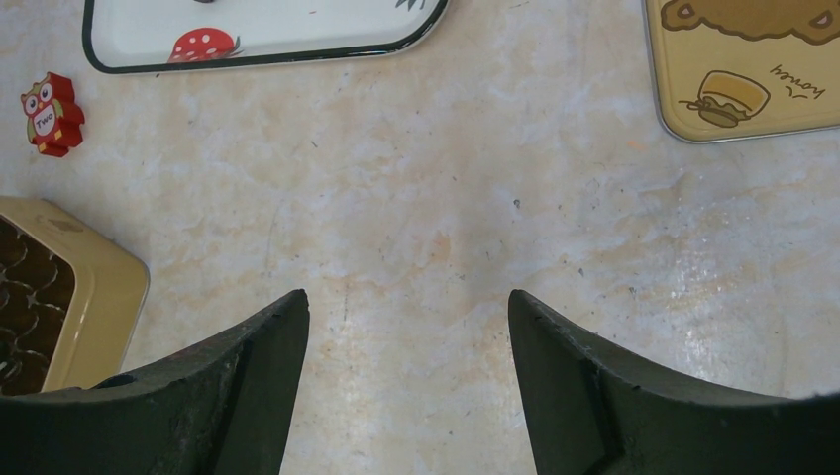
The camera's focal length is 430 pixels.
**Looking at the gripper, is the red owl off to its left or its right?**
left

**how far left or right do the fingers have to go to be in line with the tray near (150, 35)
Give it in meters.**
0.239 meters left

**How far is it, along the gripper's heading, from the fingertips to the red owl? Give it in meters.**
around 0.269 meters

